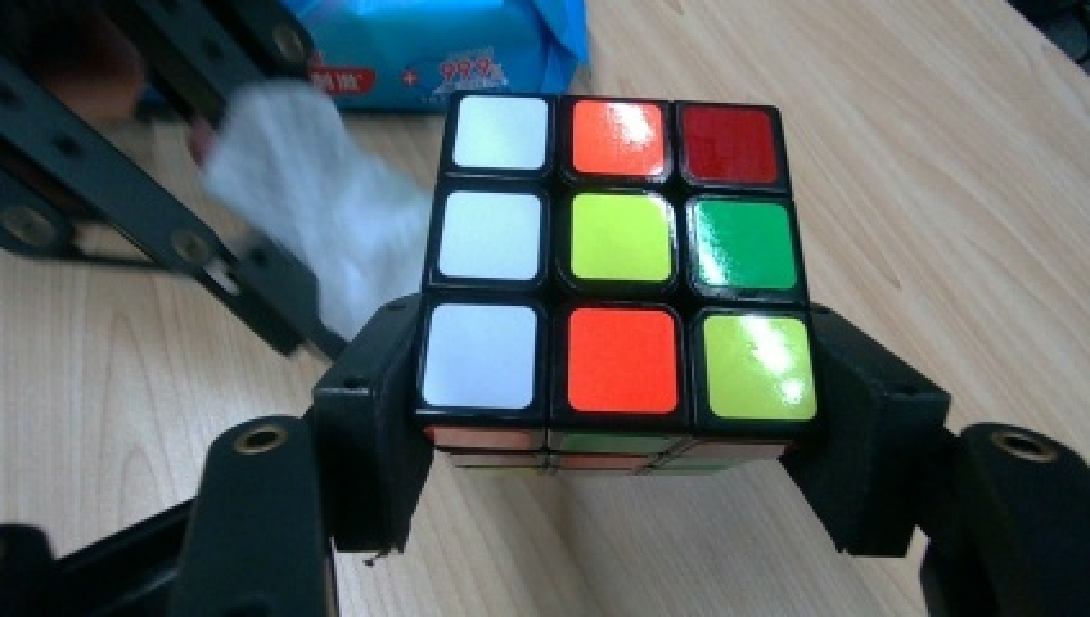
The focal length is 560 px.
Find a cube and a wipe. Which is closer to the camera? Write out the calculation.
Cube: pixel (618, 309), depth ≈ 7.0 cm
Wipe: pixel (309, 206), depth ≈ 11.0 cm
Depths: 7.0 < 11.0
Answer: cube
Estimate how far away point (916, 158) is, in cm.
26.4
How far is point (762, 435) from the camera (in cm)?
6.7
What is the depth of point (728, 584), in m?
0.173
